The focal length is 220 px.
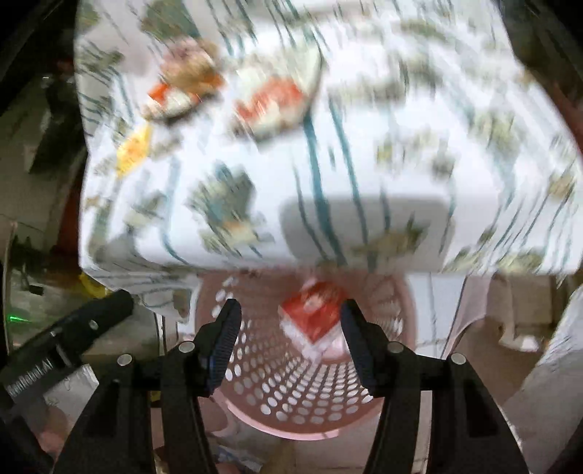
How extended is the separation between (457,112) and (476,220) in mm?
67

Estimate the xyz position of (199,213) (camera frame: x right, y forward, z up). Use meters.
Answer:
(-0.054, 0.123, 0.019)

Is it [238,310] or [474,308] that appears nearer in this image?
[238,310]

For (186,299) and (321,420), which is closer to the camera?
(321,420)

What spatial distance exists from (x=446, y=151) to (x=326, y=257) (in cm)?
9.1

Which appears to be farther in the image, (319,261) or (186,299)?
(186,299)

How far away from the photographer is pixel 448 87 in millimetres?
95

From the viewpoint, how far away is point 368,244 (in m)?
0.12

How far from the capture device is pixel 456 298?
32.3cm

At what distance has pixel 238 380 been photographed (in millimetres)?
249

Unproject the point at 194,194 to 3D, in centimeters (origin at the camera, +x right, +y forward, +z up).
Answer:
(-6.1, 12.9, 3.2)

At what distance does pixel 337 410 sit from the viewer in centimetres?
19.9

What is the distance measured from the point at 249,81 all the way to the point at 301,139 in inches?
3.98

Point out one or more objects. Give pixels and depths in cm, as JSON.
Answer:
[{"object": "red-and-white packet", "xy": [273, 102], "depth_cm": 13.1}, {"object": "yellow packet", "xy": [134, 145], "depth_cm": 19.1}, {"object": "red-and-white wrapper", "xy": [313, 310], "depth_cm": 37.6}, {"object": "pink perforated basket", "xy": [291, 430], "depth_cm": 17.7}, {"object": "patterned tablecloth", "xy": [364, 153], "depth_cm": 10.0}]

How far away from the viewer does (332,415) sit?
0.19 m

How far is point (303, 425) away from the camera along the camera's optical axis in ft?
0.60

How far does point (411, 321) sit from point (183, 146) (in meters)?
0.24

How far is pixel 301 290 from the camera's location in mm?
403
